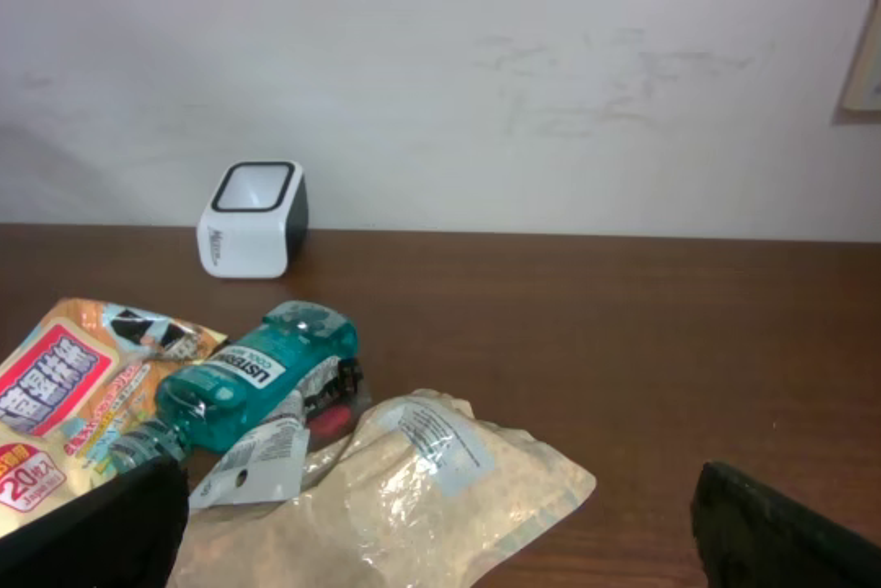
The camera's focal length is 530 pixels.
[request] Is the bottle still farther away than 0.08 meters along the line the tool tip is pointing?
[reply] yes
[request] How far should you strafe to line up with the bottle in m? Tell me briefly.
[reply] Something like 0.135 meters left.
